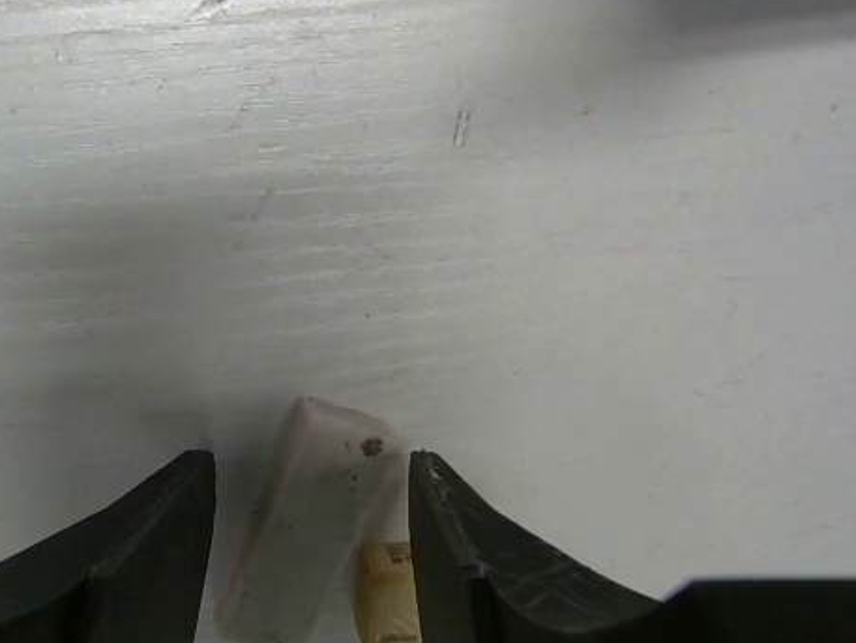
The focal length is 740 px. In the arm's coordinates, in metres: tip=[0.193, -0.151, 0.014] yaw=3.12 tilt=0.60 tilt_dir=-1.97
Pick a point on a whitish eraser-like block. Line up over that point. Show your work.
Whitish eraser-like block: pixel (302, 529)
Where the gripper would land: (307, 468)
Gap right in the picture ~ -0.002 m
Gap up in the picture ~ -0.014 m
Picture right, in the arm's axes = (cos(yaw), sin(yaw)) = (cos(3.12), sin(3.12)) = (-1.000, 0.022)
Picture up, in the arm's axes = (-sin(yaw), cos(yaw)) = (-0.022, -1.000)
Move = gap right * picture right + gap up * picture up = -0.002 * (-1.000, 0.022) + (-0.014) * (-0.022, -1.000) = (0.002, 0.014) m
Target = tip + move = (0.193, -0.151) + (0.002, 0.014) = (0.195, -0.137) m
Length of the move = sqrt(0.002**2 + 0.014**2) = 0.014 m
Lined up to begin with (within 0.02 m)? 0.014 < 0.02, so yes
